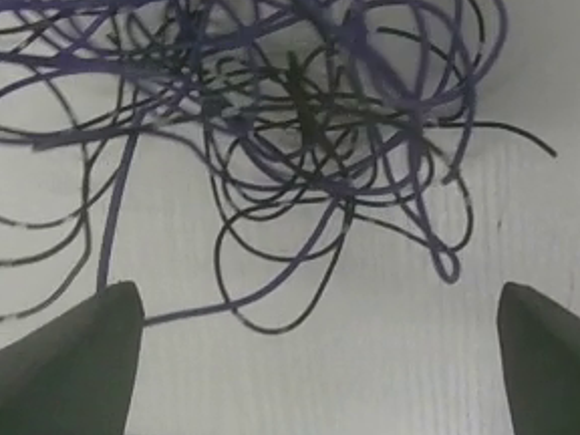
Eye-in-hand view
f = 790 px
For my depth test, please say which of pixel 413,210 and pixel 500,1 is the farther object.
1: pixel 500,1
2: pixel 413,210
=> 2
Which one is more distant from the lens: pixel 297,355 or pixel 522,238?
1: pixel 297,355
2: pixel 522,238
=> 1
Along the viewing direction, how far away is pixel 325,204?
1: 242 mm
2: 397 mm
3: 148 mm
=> 1
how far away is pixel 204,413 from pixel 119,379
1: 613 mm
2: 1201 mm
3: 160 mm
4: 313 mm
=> 3
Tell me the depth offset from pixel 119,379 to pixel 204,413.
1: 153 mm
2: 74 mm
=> 1
